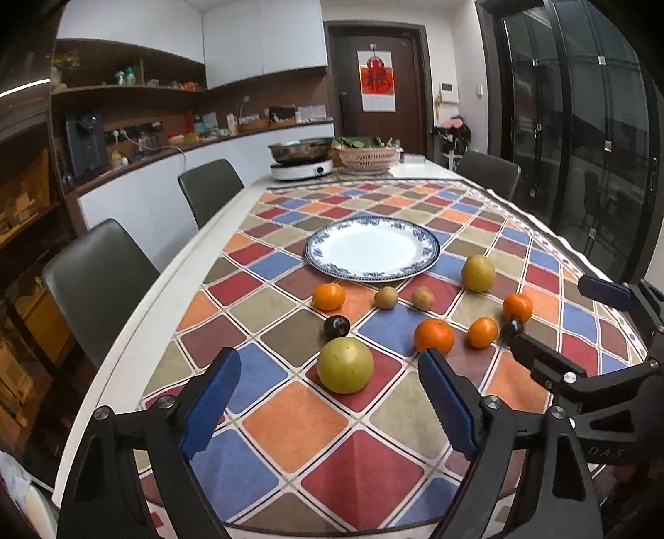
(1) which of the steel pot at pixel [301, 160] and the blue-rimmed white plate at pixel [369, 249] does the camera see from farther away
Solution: Looks like the steel pot.
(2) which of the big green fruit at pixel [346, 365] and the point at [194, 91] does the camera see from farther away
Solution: Looks like the point at [194, 91].
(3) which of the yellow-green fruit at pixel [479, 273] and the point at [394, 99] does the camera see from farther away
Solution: Looks like the point at [394, 99].
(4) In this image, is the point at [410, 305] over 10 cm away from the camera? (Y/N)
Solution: Y
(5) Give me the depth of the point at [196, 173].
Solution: That's 86.1 cm.
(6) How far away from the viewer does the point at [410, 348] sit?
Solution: Roughly 24.5 cm.
